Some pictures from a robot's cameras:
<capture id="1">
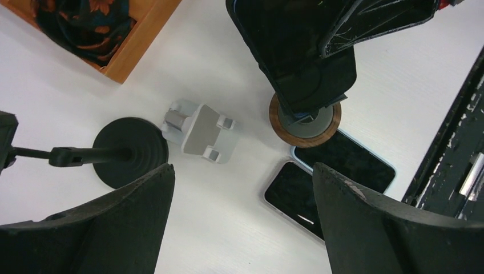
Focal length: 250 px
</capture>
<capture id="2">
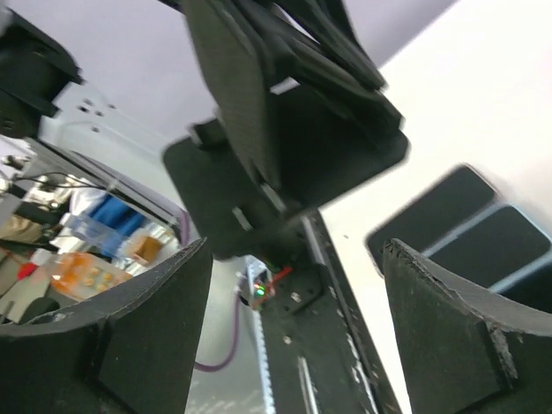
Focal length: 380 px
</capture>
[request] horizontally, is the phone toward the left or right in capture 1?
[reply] right
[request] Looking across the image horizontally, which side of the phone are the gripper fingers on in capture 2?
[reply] left
